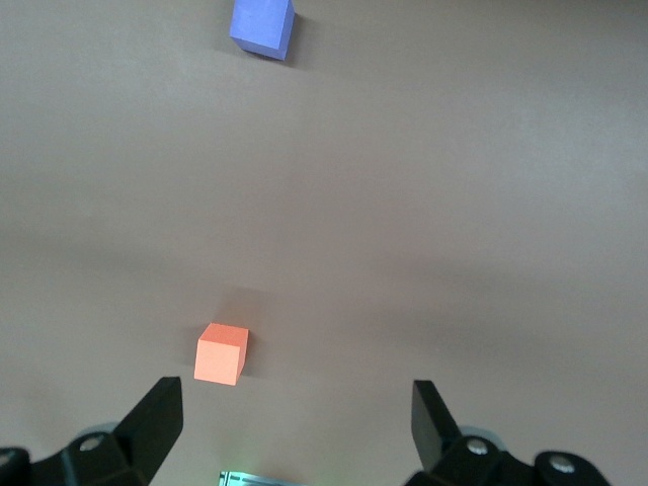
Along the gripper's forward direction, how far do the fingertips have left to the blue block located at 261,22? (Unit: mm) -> 319 millimeters
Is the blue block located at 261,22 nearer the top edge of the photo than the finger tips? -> yes
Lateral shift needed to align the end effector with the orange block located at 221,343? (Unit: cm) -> 13.5 centimeters to the left
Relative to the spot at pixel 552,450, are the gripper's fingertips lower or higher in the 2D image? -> higher
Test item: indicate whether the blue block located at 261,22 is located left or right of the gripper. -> left
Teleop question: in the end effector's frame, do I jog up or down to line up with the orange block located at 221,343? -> down
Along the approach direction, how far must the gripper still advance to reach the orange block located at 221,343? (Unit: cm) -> 38.0 centimeters
